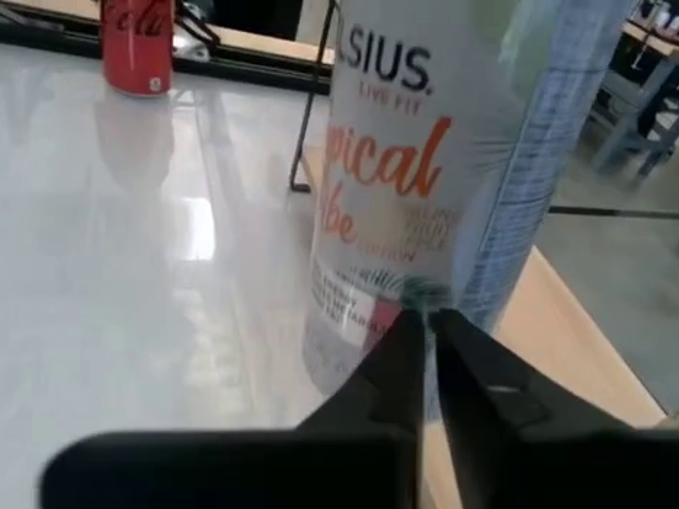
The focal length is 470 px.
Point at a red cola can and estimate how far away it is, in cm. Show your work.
Pixel: (127, 48)
Endpoints: (102, 47), (170, 47)
Size in the image = 170 − 102 = 68 px
Actual size ≈ 6.5 cm
Distance from the camera = focal length × actual size ÷ size in the image = 470 × 6.5 ÷ 68 = 44.9 cm
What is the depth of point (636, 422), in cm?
31.2
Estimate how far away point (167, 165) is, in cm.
43.2
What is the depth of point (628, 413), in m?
0.32
